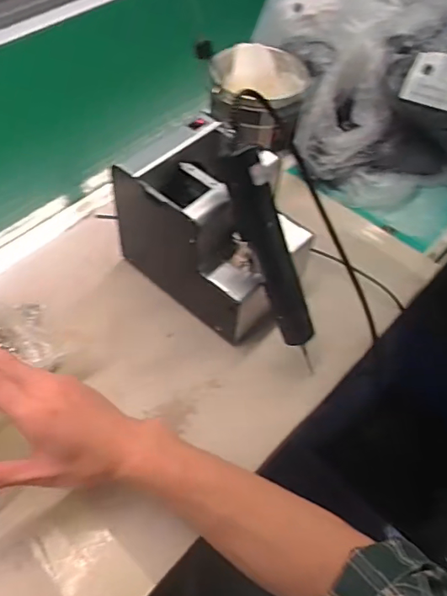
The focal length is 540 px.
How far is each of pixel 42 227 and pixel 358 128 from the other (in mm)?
432

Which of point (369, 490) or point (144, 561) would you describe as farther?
point (369, 490)

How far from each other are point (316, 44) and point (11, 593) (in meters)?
0.75

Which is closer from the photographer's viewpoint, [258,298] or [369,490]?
[258,298]

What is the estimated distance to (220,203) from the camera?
18.80 inches

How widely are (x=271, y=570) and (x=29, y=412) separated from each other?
226 mm

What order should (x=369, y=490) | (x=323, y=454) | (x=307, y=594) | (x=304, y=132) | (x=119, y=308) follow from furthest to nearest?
(x=369, y=490) → (x=323, y=454) → (x=304, y=132) → (x=119, y=308) → (x=307, y=594)

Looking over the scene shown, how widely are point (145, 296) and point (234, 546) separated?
0.27 meters

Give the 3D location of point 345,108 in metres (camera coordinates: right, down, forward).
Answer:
(0.167, -0.260, 0.728)

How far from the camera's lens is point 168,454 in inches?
16.81

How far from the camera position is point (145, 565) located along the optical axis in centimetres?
44.1

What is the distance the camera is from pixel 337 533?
43.3 cm

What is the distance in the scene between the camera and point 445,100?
651 millimetres

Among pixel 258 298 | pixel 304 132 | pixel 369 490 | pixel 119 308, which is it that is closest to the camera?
pixel 258 298

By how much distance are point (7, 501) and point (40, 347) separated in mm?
147

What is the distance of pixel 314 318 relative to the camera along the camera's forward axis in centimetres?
65.0

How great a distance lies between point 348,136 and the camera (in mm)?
714

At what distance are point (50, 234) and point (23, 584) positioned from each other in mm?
389

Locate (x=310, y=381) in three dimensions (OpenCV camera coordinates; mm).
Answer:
(88, 85, 545)

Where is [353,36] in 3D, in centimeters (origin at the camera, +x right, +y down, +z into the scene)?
(17.4, -35.0, 71.2)

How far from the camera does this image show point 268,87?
714mm

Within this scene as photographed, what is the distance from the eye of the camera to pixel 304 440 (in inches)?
36.45

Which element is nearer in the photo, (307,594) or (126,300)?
(307,594)
